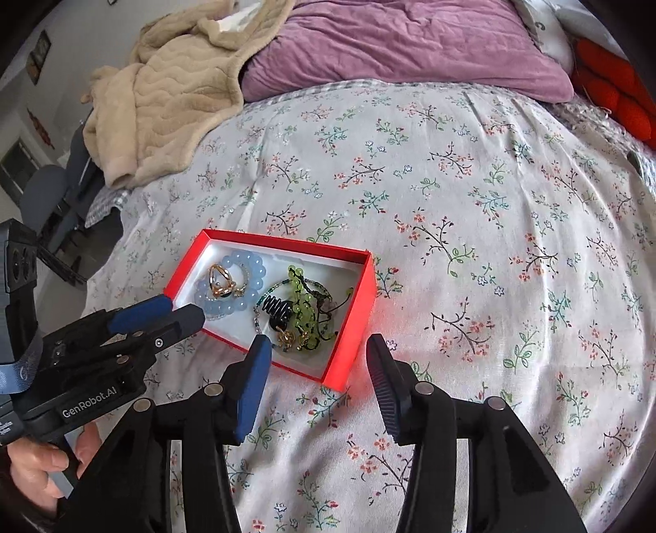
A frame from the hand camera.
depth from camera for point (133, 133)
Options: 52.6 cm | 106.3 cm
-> 52.6 cm
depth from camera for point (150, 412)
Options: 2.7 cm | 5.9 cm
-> 5.9 cm
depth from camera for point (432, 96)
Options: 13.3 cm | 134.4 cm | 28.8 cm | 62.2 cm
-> 28.8 cm
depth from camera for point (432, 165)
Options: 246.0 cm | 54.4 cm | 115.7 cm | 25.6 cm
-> 25.6 cm
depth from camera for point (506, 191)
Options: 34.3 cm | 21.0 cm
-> 21.0 cm
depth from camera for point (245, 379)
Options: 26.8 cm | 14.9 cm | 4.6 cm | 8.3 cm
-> 8.3 cm
